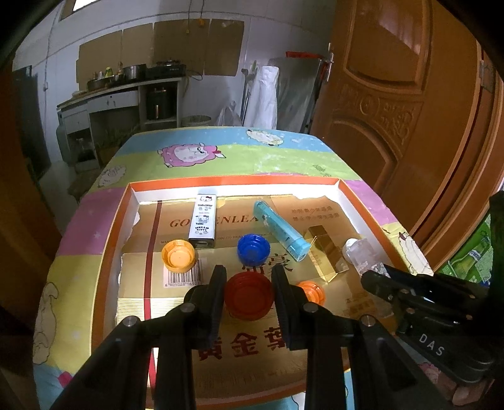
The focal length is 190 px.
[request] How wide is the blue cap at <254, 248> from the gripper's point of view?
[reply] 3 cm.
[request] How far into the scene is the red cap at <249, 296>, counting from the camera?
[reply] 11 cm.
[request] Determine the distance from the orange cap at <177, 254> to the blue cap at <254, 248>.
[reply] 7 cm.
